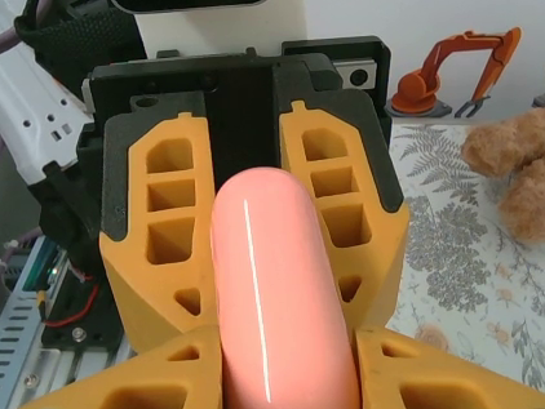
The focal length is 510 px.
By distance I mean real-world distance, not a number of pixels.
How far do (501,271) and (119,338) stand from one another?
1.263 feet

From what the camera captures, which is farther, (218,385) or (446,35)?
(446,35)

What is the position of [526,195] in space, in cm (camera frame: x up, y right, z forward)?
(0.9, 25.8, 50.7)

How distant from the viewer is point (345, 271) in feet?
0.353

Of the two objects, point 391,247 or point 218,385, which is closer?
point 218,385

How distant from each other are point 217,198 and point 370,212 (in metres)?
0.036

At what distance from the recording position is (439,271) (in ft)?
1.733

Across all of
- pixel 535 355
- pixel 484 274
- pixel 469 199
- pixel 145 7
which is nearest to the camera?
pixel 145 7

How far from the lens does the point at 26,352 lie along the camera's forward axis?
471 millimetres

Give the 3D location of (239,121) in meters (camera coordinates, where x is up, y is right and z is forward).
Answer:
(0.025, -0.010, 0.155)

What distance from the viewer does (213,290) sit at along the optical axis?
106 millimetres

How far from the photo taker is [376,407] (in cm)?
6.8

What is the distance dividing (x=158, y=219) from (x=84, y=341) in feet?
1.321

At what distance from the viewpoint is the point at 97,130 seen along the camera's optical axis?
0.158 m

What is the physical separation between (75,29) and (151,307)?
19.6cm

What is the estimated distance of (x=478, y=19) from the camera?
0.657m

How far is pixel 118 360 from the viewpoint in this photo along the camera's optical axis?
0.470 metres

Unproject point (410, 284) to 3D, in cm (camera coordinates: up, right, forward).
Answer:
(-8.1, 14.0, 51.8)

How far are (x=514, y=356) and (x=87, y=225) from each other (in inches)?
15.53

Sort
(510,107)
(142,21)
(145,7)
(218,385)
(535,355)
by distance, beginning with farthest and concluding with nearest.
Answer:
(510,107)
(535,355)
(142,21)
(145,7)
(218,385)

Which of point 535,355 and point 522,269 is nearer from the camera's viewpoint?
point 535,355

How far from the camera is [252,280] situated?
3.37 inches

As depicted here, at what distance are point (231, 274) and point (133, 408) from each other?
2.5 cm
